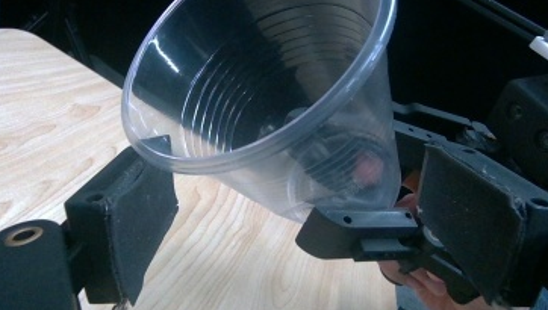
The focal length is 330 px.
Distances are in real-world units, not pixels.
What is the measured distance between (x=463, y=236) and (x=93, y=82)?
1.504 ft

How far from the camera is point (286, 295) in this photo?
11.95 inches

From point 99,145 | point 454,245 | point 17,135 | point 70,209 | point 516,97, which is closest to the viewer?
point 70,209

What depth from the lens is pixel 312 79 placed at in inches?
3.92

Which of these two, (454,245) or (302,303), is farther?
(302,303)

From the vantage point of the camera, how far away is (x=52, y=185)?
27.6 cm

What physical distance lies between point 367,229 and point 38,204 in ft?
0.88

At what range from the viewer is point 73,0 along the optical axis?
48.81 inches

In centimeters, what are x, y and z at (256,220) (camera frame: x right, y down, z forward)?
(-2.0, 7.2, 36.6)

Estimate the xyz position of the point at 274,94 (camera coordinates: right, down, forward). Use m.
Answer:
(0.000, -0.020, 0.106)

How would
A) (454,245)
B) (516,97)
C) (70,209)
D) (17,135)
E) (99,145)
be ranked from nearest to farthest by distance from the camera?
1. (70,209)
2. (454,245)
3. (516,97)
4. (17,135)
5. (99,145)

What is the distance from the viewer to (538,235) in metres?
0.08

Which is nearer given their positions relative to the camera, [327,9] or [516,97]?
[327,9]

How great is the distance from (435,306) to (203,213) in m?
0.22

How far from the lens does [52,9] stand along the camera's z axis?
3.984 feet

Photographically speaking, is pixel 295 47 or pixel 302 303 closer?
pixel 295 47

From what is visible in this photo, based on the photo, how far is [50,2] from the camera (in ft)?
3.94

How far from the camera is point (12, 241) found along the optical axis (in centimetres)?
7.5

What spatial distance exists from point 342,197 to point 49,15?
1540mm

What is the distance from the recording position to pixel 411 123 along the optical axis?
7.12 inches

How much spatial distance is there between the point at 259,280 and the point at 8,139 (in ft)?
0.86

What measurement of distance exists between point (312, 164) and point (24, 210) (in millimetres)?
273

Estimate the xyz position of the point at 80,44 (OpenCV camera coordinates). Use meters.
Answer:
(-0.790, -0.453, 1.307)
